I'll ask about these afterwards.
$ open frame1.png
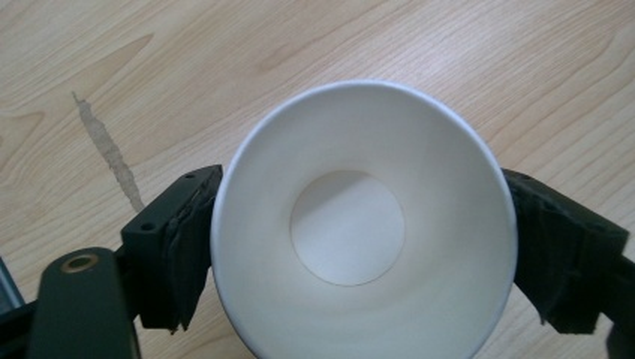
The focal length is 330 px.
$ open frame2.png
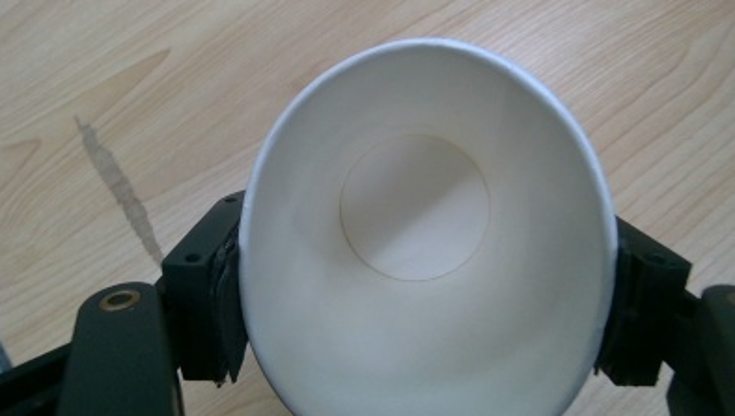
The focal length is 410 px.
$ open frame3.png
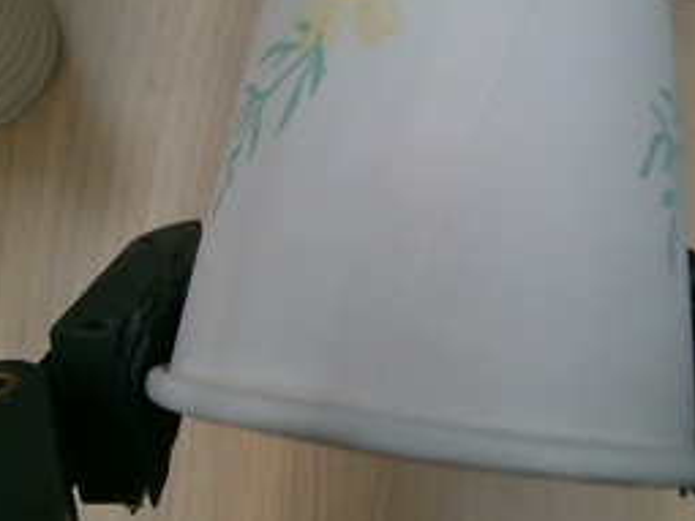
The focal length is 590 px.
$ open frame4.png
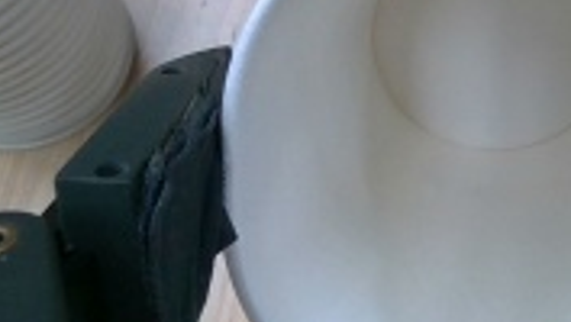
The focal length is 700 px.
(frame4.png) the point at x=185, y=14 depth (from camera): 26 cm
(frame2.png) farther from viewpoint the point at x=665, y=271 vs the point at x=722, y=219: the point at x=722, y=219
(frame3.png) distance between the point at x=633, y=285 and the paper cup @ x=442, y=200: 2 cm
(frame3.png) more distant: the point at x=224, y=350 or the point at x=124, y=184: the point at x=124, y=184
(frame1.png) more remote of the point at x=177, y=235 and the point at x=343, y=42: the point at x=343, y=42
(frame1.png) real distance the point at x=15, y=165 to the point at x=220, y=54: 12 cm
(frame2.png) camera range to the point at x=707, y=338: 6 cm
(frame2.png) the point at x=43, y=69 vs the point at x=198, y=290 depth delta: 12 cm
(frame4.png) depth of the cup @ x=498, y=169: 15 cm
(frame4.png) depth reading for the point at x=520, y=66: 14 cm
